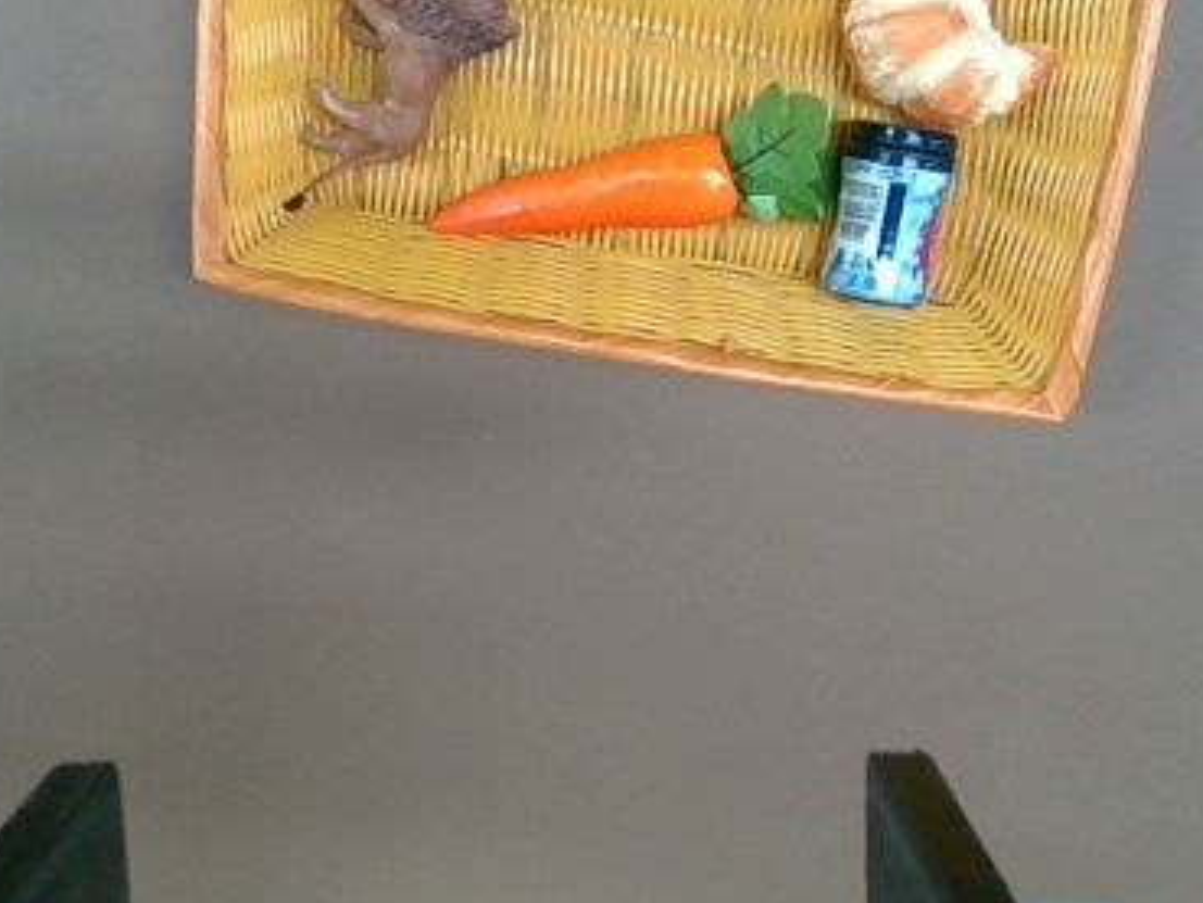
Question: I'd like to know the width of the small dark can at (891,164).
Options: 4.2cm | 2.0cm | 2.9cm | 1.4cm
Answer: 4.2cm

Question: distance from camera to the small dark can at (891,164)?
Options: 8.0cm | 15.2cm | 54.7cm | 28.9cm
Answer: 54.7cm

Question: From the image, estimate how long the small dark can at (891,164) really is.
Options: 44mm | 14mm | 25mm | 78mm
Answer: 78mm

